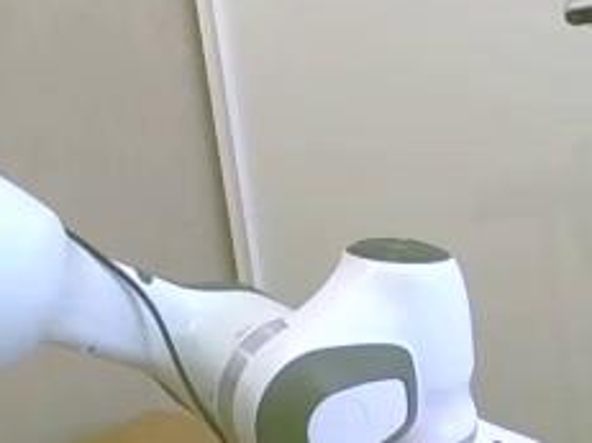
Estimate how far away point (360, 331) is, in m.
0.618
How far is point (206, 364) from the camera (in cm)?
65.4
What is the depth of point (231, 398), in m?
0.621
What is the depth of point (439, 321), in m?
0.639
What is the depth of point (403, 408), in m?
0.623
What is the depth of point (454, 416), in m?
0.667
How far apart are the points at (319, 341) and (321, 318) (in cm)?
1.8
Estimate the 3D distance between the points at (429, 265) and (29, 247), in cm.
25.4
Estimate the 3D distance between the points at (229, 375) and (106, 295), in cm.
9.1
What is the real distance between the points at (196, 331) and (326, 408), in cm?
12.4
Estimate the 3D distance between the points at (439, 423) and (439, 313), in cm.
7.6
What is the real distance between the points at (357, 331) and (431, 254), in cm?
7.1
